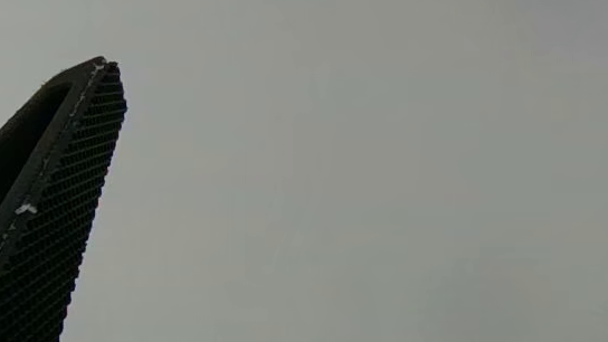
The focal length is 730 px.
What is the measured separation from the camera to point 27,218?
0.095 m

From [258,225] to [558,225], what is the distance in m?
0.117

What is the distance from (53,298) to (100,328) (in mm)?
149

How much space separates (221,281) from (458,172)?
4.29 inches

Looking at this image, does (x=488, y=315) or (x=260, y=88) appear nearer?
(x=488, y=315)

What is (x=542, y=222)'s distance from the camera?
28.4 centimetres

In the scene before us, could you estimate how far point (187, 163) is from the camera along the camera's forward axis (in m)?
0.301

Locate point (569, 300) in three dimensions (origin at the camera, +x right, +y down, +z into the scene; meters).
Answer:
(0.094, 0.046, 0.258)

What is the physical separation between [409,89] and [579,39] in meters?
0.110

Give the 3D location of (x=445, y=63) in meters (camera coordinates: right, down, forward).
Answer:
(0.071, -0.054, 0.359)

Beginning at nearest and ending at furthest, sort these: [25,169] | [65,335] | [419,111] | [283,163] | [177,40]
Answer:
[25,169] < [65,335] < [283,163] < [419,111] < [177,40]

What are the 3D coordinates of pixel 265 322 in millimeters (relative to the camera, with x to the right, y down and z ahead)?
(-12, 50, 248)

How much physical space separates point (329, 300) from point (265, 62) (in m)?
0.140

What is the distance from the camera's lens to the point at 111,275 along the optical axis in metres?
0.259

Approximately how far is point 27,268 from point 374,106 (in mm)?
250

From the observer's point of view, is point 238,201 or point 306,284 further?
point 238,201

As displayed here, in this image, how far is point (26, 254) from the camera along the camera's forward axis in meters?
0.094

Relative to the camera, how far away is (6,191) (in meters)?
0.104

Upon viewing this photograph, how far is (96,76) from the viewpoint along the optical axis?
0.124 meters

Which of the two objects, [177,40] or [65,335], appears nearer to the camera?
[65,335]

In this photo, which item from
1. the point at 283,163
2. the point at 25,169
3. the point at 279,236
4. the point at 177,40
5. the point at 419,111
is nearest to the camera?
the point at 25,169

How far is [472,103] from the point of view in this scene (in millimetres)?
336

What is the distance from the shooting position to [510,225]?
0.928 ft
